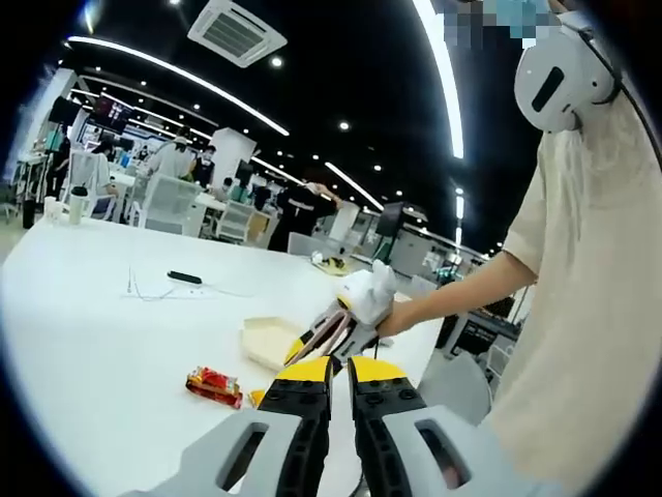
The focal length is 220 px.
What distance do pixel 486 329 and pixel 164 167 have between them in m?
4.360

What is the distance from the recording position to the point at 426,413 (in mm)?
51

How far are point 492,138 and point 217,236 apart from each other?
156.04 inches

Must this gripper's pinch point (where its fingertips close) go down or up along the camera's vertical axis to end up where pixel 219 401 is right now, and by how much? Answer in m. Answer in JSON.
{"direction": "down", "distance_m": 0.183}

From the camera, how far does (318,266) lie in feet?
5.212

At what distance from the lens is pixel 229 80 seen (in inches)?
100.36

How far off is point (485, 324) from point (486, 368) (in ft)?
2.718

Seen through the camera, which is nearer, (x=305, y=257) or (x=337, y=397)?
(x=337, y=397)

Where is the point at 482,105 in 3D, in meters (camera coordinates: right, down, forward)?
(1.596, -1.617, 1.570)

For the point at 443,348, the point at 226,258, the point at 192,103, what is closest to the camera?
the point at 226,258

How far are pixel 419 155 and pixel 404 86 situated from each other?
65.80 inches

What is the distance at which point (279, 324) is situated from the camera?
567 mm

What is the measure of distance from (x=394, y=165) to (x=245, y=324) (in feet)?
14.904

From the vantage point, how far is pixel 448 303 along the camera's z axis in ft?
1.046

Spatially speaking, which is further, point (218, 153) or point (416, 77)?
point (218, 153)

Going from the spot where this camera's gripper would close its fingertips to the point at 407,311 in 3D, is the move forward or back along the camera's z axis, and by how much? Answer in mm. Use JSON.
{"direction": "forward", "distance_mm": 196}

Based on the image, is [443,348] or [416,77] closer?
[416,77]

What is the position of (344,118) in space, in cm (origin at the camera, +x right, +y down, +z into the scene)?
(14.7, -229.1, 322.3)

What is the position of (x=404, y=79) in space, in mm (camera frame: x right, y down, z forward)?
(792, -2008, 1842)

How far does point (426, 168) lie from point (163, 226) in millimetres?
4231

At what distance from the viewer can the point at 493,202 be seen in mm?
3472

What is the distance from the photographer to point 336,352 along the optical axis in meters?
0.283

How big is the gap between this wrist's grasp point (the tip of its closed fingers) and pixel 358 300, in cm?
13.9

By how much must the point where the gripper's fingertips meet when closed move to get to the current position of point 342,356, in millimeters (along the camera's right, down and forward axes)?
(12, 91, 153)

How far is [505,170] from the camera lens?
242.0 cm

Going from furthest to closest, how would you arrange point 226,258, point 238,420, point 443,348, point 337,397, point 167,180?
point 443,348
point 167,180
point 226,258
point 337,397
point 238,420

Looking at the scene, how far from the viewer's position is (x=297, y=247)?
1767 millimetres
